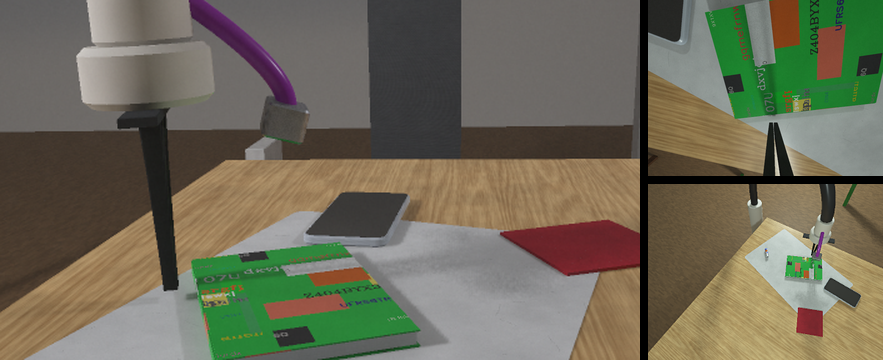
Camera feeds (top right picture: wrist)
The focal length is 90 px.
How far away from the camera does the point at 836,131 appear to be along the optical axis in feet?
0.41

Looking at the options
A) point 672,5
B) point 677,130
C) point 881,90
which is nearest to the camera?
point 672,5

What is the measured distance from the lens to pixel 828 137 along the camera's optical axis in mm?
129

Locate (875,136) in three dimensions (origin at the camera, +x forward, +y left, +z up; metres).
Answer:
(0.127, -0.162, -0.071)

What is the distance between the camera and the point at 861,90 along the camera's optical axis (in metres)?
0.10

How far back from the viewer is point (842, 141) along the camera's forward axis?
0.13m

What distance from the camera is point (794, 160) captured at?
5.73 inches

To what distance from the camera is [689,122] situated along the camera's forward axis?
129 millimetres

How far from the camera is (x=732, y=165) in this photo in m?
0.15

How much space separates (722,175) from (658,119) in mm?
1481

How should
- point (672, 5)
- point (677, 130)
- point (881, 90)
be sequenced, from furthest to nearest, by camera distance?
point (677, 130), point (881, 90), point (672, 5)

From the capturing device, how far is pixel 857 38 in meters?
0.08

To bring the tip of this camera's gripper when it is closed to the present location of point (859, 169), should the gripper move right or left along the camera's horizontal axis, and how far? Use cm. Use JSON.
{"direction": "right", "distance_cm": 14.8}

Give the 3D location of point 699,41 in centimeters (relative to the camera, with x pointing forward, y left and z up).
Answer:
(9.7, 7.4, 5.3)

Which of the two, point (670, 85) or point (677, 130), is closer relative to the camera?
point (670, 85)

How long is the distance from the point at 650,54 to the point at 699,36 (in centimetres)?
6.7

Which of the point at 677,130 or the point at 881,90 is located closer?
the point at 881,90

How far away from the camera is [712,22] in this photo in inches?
3.25

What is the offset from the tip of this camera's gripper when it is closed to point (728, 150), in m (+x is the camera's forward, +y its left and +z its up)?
(0.027, 0.071, -0.053)

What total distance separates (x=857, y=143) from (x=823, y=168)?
6.9 centimetres

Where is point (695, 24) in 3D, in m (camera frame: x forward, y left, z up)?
(0.093, 0.075, 0.069)

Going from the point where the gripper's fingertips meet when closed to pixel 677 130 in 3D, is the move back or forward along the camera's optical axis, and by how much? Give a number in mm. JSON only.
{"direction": "forward", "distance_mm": 18}

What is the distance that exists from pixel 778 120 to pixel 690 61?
13.5 cm

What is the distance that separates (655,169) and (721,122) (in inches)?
74.83

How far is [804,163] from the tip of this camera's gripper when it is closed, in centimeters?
10.1

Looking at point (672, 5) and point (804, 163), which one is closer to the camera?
point (672, 5)

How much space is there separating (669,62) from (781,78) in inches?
5.38
